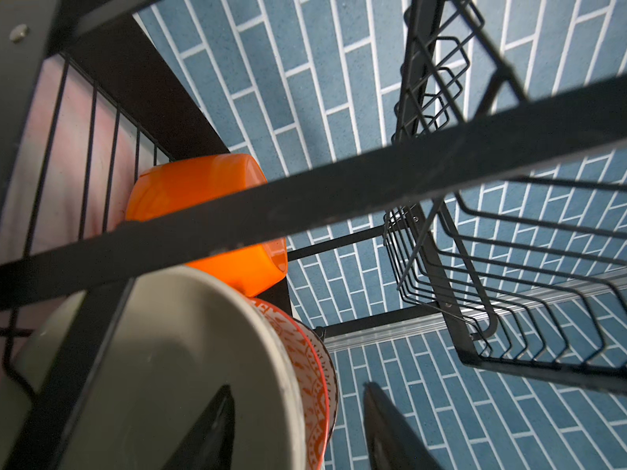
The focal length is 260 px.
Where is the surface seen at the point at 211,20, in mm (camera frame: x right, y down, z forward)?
(-126, -247, 328)

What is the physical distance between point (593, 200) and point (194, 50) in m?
0.74

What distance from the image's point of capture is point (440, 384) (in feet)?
2.10

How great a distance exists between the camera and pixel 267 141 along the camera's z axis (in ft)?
1.38

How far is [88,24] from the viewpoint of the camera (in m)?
0.10

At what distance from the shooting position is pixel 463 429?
566mm

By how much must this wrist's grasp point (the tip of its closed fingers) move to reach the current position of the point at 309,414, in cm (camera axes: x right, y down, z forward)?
(0.5, 3.7, 4.8)

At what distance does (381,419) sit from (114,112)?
230 millimetres

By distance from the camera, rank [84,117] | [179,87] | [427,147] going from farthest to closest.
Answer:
[179,87]
[84,117]
[427,147]

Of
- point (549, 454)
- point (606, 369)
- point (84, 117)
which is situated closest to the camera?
point (606, 369)

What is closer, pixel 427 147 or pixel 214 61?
pixel 427 147

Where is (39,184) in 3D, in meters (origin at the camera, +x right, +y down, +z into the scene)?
(-0.131, -0.023, 0.119)

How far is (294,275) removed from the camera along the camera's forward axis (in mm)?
607

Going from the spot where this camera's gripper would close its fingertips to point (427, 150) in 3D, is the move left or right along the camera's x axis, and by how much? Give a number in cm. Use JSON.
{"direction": "right", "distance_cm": 2.7}

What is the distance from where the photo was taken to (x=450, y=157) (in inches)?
1.89

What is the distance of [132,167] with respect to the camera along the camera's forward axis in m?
0.18

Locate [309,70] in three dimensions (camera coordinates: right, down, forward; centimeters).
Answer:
(-0.6, -20.9, 37.0)

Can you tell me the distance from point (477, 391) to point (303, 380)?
64.4 centimetres

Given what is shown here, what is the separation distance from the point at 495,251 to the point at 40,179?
2.391 ft

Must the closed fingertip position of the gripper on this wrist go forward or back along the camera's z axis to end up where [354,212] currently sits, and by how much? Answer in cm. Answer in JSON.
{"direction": "back", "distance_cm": 4.3}

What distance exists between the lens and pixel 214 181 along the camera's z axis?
16.8 centimetres

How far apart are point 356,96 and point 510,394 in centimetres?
65.4

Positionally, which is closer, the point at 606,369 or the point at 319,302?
the point at 606,369

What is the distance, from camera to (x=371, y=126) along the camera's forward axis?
0.42 metres

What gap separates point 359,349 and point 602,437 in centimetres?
47.4

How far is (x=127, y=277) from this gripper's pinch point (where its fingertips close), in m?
0.07

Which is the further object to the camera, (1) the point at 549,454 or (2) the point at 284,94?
(1) the point at 549,454
